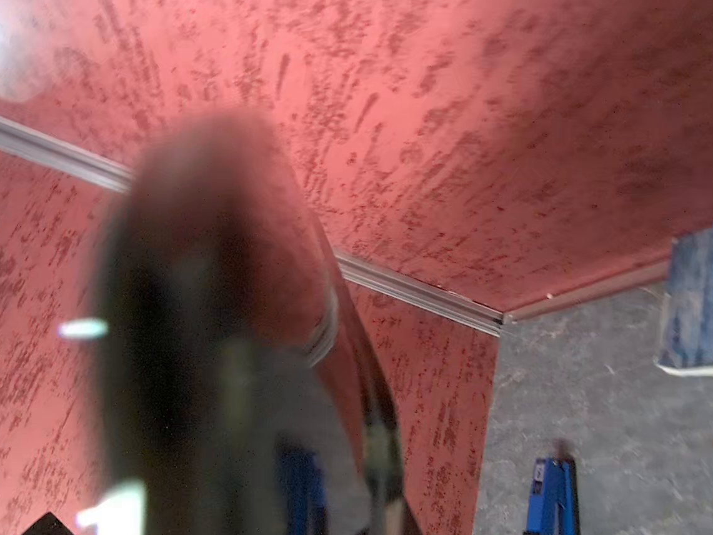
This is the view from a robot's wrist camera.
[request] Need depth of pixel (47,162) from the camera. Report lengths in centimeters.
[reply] 68.0
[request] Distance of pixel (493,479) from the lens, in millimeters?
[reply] 650
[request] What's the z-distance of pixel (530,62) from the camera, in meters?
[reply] 0.330
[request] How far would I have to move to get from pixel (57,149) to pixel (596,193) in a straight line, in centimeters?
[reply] 77.7
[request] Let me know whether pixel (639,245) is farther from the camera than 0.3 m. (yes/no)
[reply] yes
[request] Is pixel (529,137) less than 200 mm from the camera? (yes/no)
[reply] no
